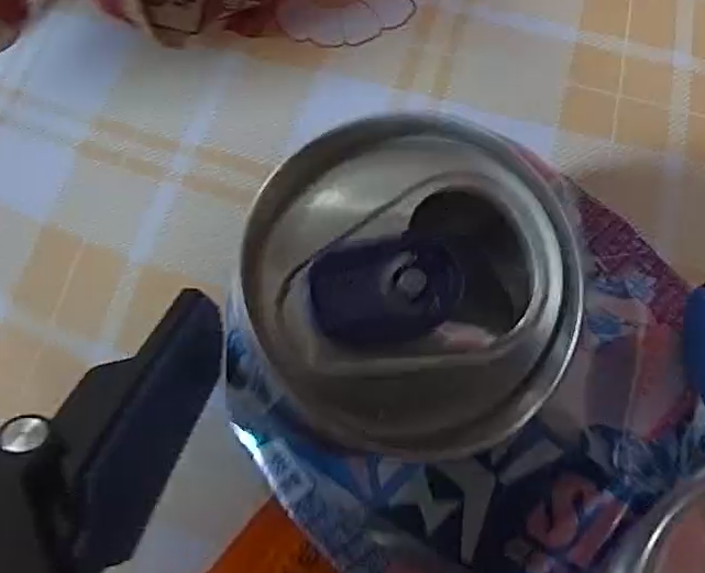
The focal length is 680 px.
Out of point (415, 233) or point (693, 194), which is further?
point (693, 194)

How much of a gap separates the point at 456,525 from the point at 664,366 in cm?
4.6

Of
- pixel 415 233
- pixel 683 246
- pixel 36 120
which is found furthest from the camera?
pixel 36 120

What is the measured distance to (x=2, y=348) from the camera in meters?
0.14

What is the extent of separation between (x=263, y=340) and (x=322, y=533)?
38 millimetres

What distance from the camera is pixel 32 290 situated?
141 mm

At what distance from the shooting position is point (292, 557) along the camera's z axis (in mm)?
116

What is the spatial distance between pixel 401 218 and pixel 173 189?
6.4cm

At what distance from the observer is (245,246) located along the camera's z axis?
102 mm

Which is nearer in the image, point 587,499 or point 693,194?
point 587,499

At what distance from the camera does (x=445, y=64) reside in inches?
5.80

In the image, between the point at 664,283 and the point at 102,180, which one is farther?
the point at 102,180

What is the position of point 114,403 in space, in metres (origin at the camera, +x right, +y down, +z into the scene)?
(-0.031, 0.016, 0.085)

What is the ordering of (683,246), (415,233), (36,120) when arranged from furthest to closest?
(36,120) → (683,246) → (415,233)

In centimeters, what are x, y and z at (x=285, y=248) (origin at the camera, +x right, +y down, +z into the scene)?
(-1.0, -0.6, 10.3)

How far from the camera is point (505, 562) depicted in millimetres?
106

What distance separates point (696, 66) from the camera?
14.0cm

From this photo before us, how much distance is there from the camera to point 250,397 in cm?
11.0

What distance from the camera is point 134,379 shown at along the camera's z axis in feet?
0.29

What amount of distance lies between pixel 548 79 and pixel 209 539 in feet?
0.40

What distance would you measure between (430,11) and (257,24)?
0.138 feet

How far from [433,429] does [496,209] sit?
0.116 feet

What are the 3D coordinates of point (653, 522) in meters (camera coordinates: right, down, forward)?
(0.044, 0.039, 0.094)
